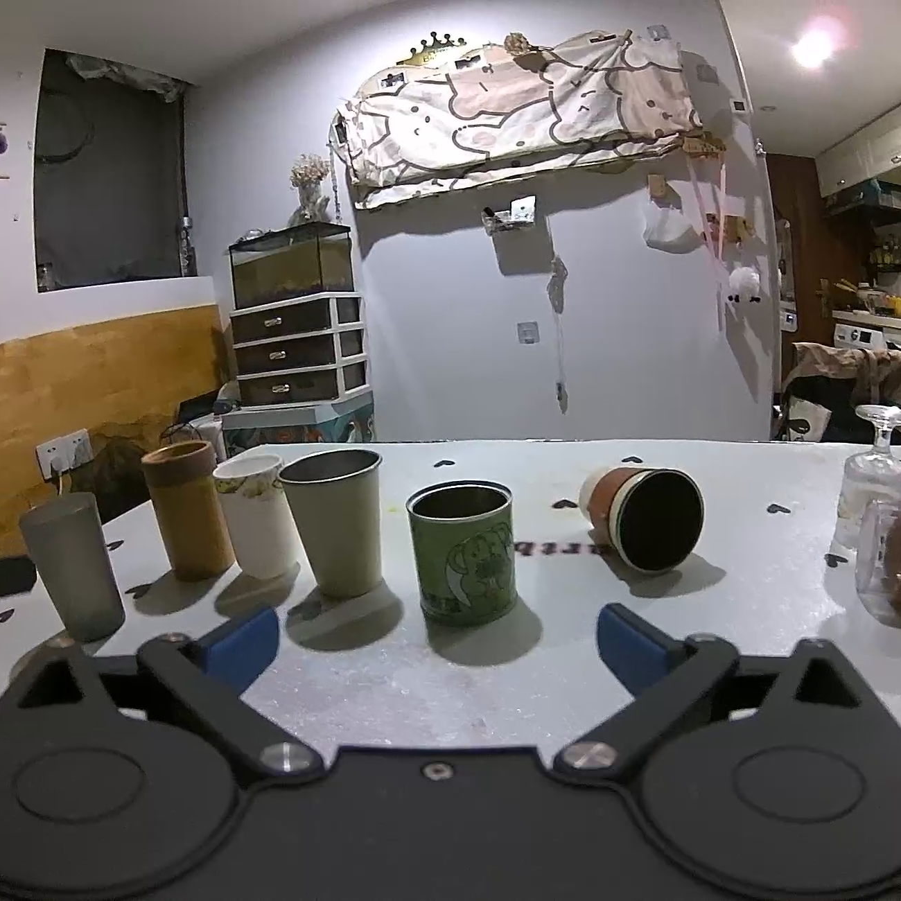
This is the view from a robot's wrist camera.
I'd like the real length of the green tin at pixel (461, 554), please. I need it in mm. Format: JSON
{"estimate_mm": 109}
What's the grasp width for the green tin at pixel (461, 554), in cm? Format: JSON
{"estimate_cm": 6.8}
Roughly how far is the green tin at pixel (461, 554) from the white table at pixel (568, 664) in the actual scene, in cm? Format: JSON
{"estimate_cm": 9.7}
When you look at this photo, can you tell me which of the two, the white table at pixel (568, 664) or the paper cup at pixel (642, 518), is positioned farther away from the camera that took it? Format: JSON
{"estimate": "paper cup"}
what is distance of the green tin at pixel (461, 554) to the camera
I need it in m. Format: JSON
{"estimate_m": 0.329}
